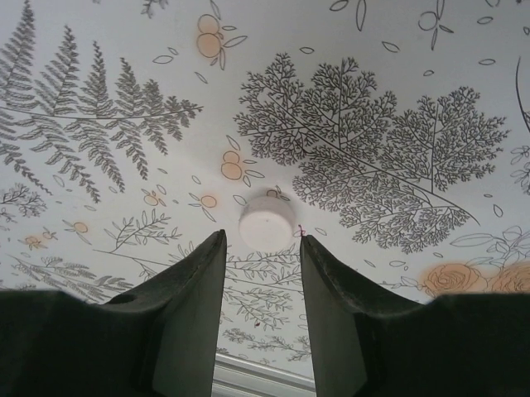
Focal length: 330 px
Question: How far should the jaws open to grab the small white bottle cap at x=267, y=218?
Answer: 0.028 m

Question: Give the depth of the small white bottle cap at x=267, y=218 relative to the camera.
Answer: 0.169 m

